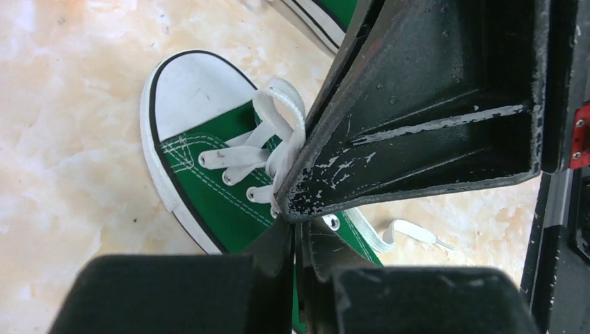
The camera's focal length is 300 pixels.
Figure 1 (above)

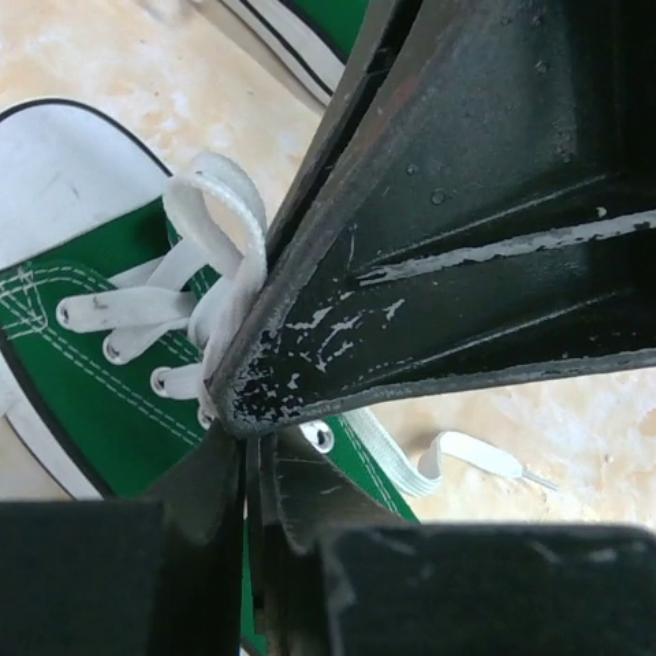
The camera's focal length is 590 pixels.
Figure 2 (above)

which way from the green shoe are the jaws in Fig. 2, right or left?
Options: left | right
right
